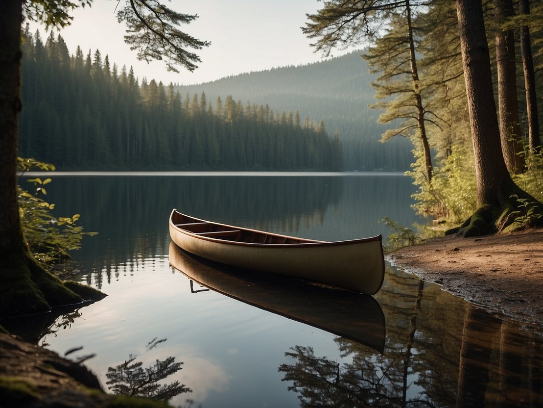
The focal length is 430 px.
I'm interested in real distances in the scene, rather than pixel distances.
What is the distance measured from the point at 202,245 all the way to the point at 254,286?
2.75 metres

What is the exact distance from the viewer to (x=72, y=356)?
502 centimetres

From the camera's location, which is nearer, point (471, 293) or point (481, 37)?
point (471, 293)

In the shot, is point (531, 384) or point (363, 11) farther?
point (363, 11)

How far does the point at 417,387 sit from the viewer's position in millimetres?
4112

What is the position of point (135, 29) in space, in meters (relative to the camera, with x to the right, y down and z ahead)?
(-2.82, -3.60, 8.98)

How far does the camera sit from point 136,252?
42.8 ft

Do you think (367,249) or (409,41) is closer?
(367,249)

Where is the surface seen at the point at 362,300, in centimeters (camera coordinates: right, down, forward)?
(157, 167, 749)

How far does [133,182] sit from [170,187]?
912 cm

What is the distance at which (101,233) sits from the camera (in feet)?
53.2

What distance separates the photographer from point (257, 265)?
9287 mm

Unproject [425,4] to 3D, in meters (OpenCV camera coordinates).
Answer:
(5.50, -7.09, 15.31)

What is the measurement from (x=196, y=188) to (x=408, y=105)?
87.8ft

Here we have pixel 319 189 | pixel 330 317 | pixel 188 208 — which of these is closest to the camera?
pixel 330 317

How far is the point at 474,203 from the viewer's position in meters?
13.6

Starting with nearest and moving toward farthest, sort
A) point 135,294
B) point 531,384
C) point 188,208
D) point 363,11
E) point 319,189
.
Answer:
1. point 531,384
2. point 135,294
3. point 363,11
4. point 188,208
5. point 319,189

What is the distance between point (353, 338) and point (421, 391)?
161 centimetres

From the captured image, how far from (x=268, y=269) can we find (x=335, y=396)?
16.7 ft

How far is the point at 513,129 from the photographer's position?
12.0m

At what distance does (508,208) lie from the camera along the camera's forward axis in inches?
409

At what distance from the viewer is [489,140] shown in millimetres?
10795

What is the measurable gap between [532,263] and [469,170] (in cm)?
790
